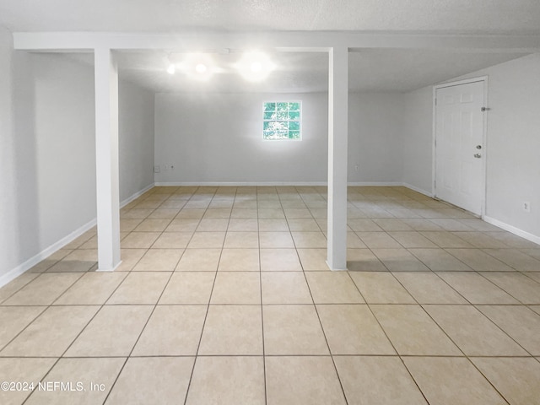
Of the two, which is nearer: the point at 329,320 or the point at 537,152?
the point at 329,320

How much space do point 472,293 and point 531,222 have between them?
2.11 metres

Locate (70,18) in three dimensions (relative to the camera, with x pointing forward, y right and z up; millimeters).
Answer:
(3037, -1505, 1384)

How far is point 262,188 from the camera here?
28.7 feet

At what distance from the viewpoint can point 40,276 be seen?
343 cm

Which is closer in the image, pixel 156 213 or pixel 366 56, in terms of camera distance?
pixel 366 56

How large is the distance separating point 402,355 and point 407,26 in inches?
99.8

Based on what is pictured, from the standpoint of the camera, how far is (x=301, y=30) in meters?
3.40

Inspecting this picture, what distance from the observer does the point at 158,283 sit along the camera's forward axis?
3.29m

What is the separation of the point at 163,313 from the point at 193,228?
2.53 metres

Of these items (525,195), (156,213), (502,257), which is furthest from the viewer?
(156,213)

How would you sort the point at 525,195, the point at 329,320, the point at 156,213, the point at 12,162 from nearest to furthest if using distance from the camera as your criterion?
1. the point at 329,320
2. the point at 12,162
3. the point at 525,195
4. the point at 156,213

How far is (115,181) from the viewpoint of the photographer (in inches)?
144

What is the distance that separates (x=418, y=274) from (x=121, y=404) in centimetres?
260

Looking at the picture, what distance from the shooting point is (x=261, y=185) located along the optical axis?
916 cm

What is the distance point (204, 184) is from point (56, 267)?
220 inches

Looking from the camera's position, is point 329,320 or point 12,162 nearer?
point 329,320

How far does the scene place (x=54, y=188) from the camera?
415 centimetres

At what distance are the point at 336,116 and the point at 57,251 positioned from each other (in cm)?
309

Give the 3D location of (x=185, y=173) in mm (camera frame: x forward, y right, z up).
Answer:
(9070, -1910, 656)

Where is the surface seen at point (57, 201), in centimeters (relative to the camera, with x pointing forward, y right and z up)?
(423, -223, 1)

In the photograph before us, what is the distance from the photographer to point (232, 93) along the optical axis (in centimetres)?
878

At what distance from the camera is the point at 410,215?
5934mm
